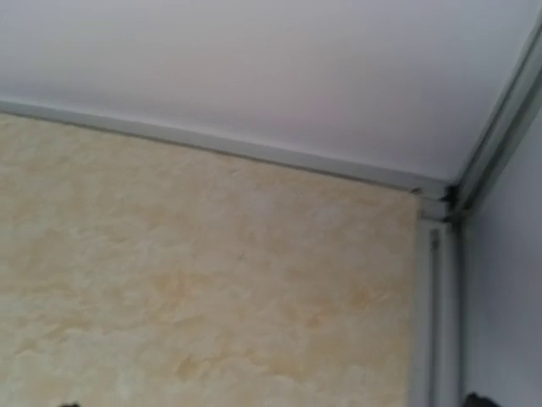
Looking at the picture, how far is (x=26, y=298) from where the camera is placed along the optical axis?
36.2 centimetres

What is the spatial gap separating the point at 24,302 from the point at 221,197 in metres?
0.217

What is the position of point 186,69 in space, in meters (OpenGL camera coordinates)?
(-0.084, 0.141, -0.441)

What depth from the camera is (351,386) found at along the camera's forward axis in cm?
32.9

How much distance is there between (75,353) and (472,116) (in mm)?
430

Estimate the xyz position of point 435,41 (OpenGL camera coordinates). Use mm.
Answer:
(150, 144, -356)

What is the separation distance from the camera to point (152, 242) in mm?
406

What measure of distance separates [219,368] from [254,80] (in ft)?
0.913

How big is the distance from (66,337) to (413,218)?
0.354 meters

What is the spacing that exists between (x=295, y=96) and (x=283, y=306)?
21.1cm

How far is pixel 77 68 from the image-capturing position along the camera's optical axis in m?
0.470

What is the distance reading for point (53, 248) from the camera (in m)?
0.397

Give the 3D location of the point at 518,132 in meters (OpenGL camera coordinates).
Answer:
(0.245, 0.069, -0.382)

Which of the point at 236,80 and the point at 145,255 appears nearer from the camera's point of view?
the point at 145,255

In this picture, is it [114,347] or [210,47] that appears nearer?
[114,347]

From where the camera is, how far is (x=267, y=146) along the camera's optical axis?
498 mm

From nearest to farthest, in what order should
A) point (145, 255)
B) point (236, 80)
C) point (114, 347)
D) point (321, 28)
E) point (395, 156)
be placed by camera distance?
point (114, 347), point (321, 28), point (145, 255), point (236, 80), point (395, 156)

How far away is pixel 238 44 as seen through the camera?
404 millimetres

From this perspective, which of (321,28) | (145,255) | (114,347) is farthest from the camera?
(145,255)

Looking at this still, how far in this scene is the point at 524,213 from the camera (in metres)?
0.362

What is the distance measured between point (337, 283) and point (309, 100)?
0.614ft

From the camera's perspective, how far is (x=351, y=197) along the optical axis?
45.0 centimetres

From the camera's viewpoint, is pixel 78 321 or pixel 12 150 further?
pixel 12 150
